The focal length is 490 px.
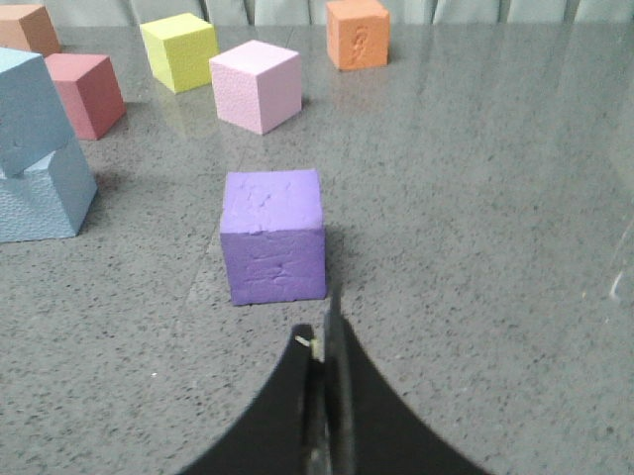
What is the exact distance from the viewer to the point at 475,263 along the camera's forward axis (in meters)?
0.32

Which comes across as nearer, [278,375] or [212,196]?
[278,375]

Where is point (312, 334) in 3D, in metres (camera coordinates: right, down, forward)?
(0.000, 0.024, 0.107)

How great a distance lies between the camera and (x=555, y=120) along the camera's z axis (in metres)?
0.47

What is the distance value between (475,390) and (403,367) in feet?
0.12

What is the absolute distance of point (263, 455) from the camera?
0.07m

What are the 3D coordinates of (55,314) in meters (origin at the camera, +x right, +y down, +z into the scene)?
(-0.159, 0.054, 0.304)

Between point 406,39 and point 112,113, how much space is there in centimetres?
38.4

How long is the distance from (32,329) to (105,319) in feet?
0.14

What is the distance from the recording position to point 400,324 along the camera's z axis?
0.946 feet

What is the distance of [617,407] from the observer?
24.4 centimetres

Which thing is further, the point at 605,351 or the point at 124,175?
the point at 124,175

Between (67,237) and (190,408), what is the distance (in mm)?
181

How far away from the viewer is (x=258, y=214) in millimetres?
279

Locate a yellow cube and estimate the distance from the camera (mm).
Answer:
[178,49], 520 mm

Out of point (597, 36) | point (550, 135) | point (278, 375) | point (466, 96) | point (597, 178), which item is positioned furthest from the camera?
point (597, 36)

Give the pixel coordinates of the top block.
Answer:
(31, 109)

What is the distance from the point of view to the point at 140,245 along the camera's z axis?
35.0cm

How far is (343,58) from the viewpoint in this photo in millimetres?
565
